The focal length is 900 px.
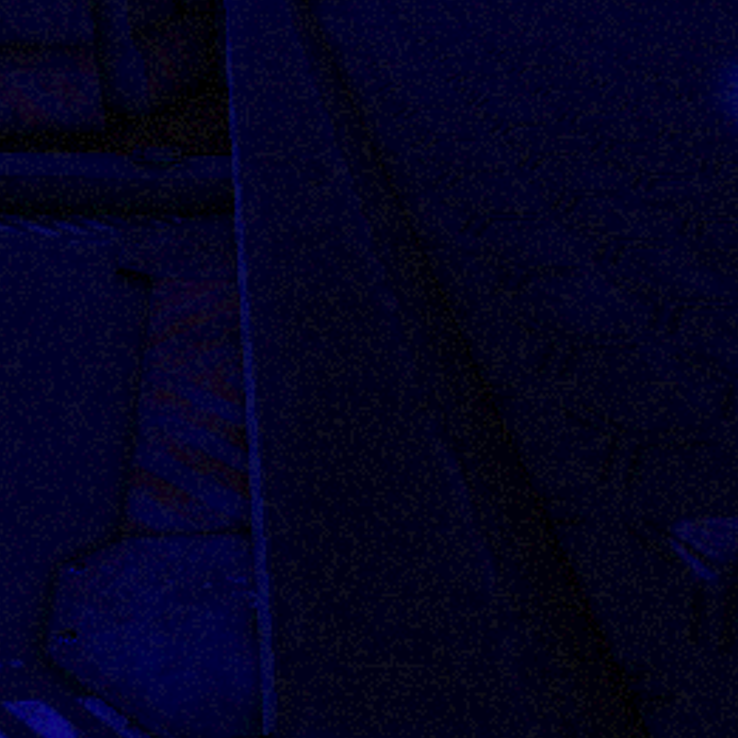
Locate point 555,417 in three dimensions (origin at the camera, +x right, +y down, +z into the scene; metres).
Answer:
(0.38, 0.11, 1.83)

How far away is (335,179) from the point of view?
2.67 m

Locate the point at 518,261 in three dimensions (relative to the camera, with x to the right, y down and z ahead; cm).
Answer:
(41, -27, 254)

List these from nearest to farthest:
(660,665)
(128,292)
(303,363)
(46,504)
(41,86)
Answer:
1. (660,665)
2. (303,363)
3. (46,504)
4. (128,292)
5. (41,86)

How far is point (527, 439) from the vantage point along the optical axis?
175 centimetres

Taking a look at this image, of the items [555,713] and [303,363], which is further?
[303,363]

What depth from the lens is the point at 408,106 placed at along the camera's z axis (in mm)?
3922

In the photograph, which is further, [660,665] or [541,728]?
[660,665]

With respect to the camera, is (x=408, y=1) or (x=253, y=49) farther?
(x=408, y=1)

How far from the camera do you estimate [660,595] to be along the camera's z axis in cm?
138

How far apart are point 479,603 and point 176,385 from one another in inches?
81.0

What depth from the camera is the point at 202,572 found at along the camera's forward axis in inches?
88.4

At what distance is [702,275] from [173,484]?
158 cm

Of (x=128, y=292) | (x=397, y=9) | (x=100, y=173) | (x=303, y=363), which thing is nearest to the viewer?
(x=303, y=363)

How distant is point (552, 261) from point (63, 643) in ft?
5.27

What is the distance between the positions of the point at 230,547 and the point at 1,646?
0.60 metres

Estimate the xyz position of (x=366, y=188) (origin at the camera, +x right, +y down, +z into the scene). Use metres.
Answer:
(-0.01, -0.49, 2.71)

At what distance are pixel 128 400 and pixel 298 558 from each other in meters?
1.92

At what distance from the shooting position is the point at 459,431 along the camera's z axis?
5.20 feet

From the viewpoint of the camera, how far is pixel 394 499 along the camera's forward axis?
137 cm

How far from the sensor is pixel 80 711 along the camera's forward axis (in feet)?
6.15

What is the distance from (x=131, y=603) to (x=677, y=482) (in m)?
1.29

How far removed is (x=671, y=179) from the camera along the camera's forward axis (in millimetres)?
3280
